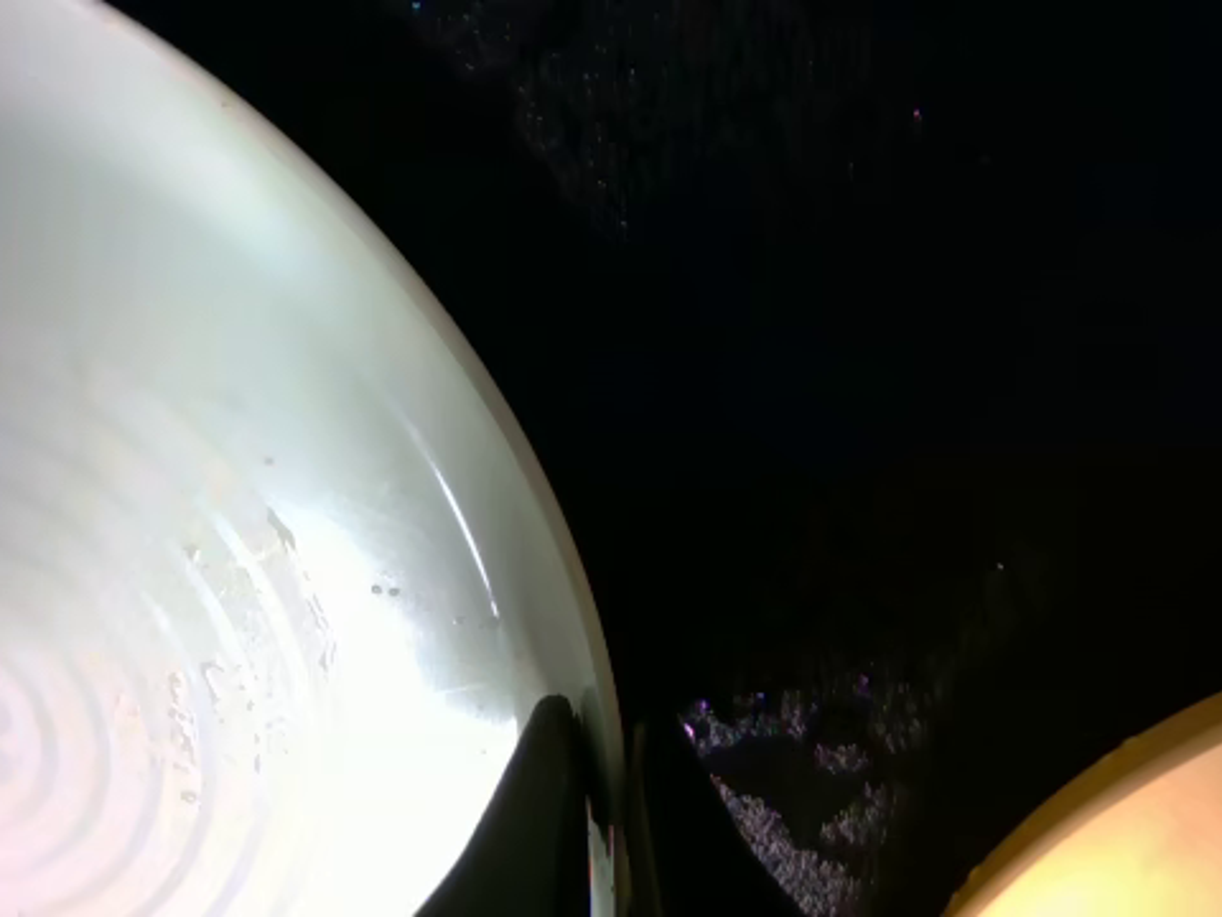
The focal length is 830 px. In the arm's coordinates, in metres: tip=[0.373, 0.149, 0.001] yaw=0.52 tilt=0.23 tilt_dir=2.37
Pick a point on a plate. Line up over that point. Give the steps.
Plate: pixel (108, 510)
Where the gripper would land: (583, 722)
Offset right in the picture ≈ -0.057 m
Offset up in the picture ≈ 0.027 m
Picture right, in the arm's axes = (cos(yaw), sin(yaw)) = (cos(0.52), sin(0.52)) = (0.868, 0.497)
Picture up, in the arm's axes = (-sin(yaw), cos(yaw)) = (-0.497, 0.868)
Move = offset right × picture right + offset up × picture up = -0.057 × (0.868, 0.497) + 0.027 × (-0.497, 0.868) = (-0.063, -0.005) m
Target = tip + move = (0.373, 0.149) + (-0.063, -0.005) = (0.310, 0.144) m
Length of the move = √((-0.063)² + (-0.005)²) = 0.063 m
Lined up already (within 0.02 m)? 0.063 ≥ 0.02, so no
